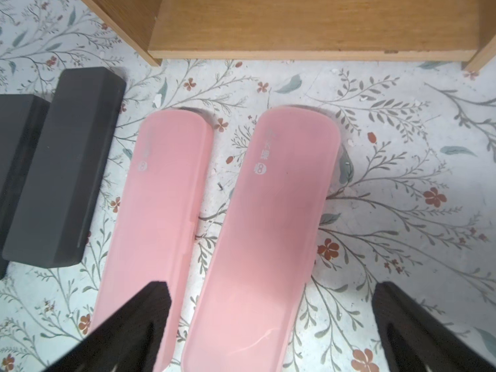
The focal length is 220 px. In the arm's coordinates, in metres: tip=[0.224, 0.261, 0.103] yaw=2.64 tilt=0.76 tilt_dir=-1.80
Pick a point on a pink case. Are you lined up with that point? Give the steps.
Pink case: pixel (157, 221)
Where the gripper would land if lowered straight down: (296, 270)
Error right in the picture ≈ -0.126 m
Error up in the picture ≈ 0.034 m
Picture right, in the arm's axes = (cos(yaw), sin(yaw)) = (cos(2.64), sin(2.64)) = (-0.877, 0.481)
Picture up, in the arm's axes = (-sin(yaw), cos(yaw)) = (-0.481, -0.877)
Move = error right × picture right + error up × picture up = -0.126 × (-0.877, 0.481) + 0.034 × (-0.481, -0.877) = (0.094, -0.090) m
New position = tip + move = (0.224, 0.261) + (0.094, -0.090) = (0.318, 0.171) m
Length of the move = √(0.094² + (-0.090)²) = 0.130 m
Lined up (within 0.02 m)? 0.130 ≥ 0.02, so no
